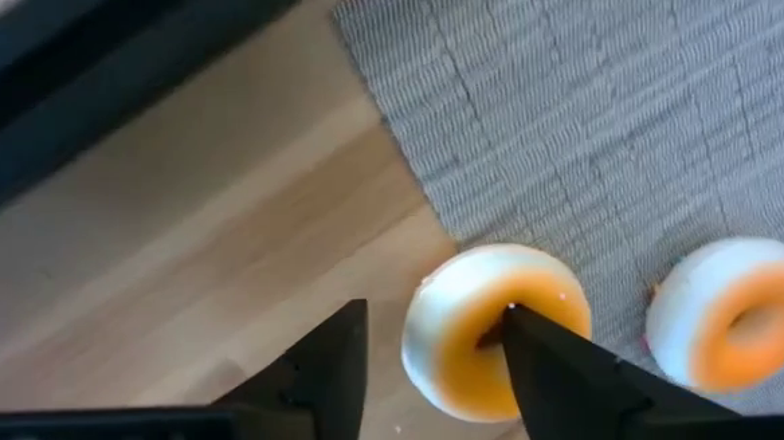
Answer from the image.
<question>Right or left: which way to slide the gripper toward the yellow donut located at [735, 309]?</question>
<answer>Right, I think.</answer>
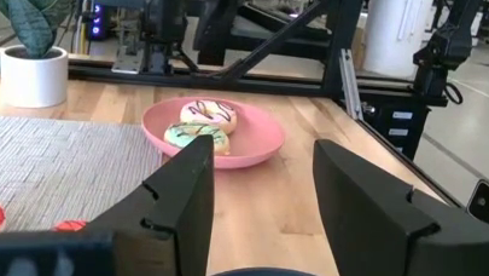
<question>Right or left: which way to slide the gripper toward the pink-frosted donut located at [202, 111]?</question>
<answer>Left, I think.</answer>
